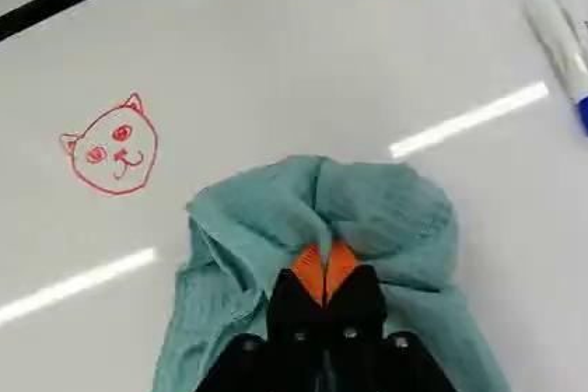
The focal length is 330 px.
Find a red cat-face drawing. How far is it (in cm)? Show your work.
Position in the image: (115, 153)
Endpoints: (74, 172), (154, 132)
Span in pixels = √((154 − 74)² + (172 − 132)²) = 89 px
True span ≈ 7.3 cm
Depth = focal length × true span / span in pixels = 330 × 7.3 / 89 = 27.1 cm
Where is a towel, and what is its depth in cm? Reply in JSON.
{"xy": [255, 219], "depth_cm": 19.5}
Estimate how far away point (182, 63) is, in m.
0.291
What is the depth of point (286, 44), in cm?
28.3
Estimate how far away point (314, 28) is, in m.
0.284
